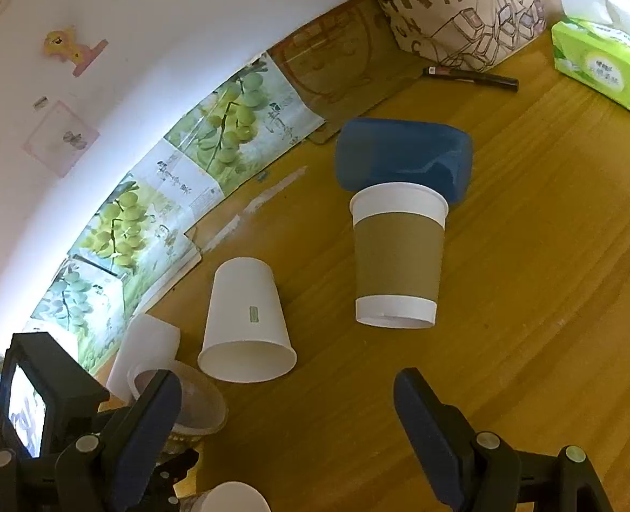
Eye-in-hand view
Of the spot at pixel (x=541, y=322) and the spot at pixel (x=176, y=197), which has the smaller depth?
spot at pixel (x=541, y=322)
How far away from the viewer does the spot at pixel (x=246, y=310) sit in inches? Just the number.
8.8
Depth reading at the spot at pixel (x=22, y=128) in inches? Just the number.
9.4
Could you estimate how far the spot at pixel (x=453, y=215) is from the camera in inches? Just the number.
9.8
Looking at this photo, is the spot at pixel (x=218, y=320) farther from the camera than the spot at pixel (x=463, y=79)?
No.
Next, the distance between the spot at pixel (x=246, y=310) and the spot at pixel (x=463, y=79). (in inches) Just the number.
12.7
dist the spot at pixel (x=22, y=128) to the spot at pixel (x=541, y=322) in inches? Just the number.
19.8
